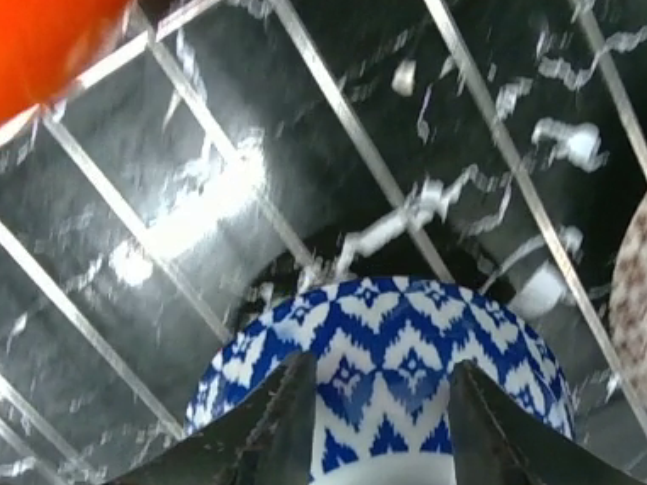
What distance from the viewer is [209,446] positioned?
9.4 cm

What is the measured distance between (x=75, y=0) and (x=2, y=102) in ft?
0.069

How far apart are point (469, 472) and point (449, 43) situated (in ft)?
0.392

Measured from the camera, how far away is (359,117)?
0.627 feet

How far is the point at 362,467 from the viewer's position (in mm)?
141

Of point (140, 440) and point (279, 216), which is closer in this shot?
point (279, 216)

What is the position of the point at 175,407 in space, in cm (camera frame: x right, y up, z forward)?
(-4.9, -5.5, 22.3)

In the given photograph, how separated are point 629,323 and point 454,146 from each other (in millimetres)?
70

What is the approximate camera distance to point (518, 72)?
0.186 m

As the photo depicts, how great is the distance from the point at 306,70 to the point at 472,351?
90 millimetres

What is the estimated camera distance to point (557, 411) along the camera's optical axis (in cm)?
15.9

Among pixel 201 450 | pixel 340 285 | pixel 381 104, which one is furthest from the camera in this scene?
pixel 381 104

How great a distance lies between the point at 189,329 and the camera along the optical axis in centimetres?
21.4

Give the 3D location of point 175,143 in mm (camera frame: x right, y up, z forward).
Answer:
(-41, 28, 195)

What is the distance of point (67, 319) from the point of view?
0.213m

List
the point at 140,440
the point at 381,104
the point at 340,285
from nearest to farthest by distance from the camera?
the point at 340,285, the point at 381,104, the point at 140,440

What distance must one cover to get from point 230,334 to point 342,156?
0.067m

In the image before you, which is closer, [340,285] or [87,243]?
[340,285]

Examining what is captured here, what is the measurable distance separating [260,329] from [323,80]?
0.234ft

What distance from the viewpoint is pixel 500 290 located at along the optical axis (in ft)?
0.681

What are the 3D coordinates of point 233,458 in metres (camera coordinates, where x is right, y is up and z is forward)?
(-0.012, -0.029, 0.089)

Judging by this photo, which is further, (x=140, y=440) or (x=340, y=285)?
(x=140, y=440)

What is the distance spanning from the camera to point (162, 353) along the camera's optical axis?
21.7 cm
